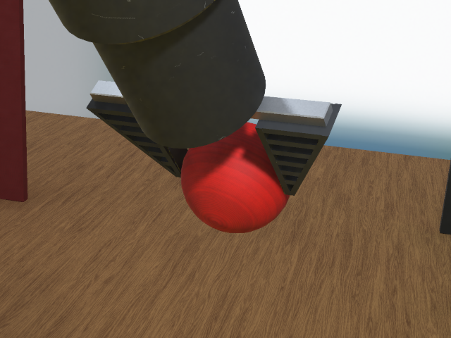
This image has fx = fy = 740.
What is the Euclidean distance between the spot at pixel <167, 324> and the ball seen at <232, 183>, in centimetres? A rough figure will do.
201 cm
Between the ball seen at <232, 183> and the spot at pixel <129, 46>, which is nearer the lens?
the spot at pixel <129, 46>
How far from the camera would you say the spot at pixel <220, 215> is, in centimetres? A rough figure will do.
36 cm
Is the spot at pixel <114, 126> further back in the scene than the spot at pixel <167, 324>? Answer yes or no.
no
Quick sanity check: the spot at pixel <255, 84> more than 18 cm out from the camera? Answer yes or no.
yes
